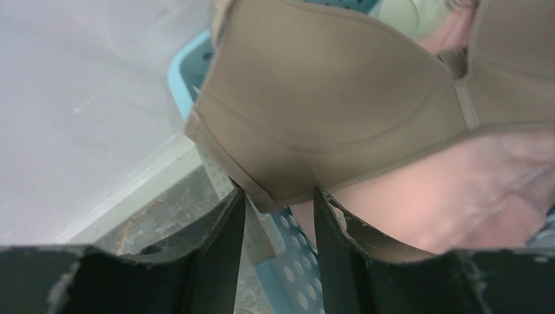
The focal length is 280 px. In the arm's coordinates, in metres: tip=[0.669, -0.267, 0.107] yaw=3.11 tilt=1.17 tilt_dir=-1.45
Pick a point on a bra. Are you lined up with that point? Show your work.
Bra: pixel (330, 103)
Spot straight below the gripper: (279, 193)
Error right in the picture ≈ 0.031 m
Error up in the picture ≈ 0.047 m
Picture right, in the arm's axes = (cos(yaw), sin(yaw)) = (cos(3.11), sin(3.11)) = (-1.000, 0.032)
Picture up, in the arm's axes = (-sin(yaw), cos(yaw)) = (-0.032, -1.000)
Move = error right × picture right + error up × picture up = 0.031 × (-1.000, 0.032) + 0.047 × (-0.032, -1.000) = (-0.033, -0.046) m
New position = tip + move = (0.669, -0.267) + (-0.033, -0.046) = (0.636, -0.313) m
Length of the move = √((-0.033)² + (-0.046)²) = 0.057 m
Lined up (within 0.02 m)? 0.057 ≥ 0.02, so no
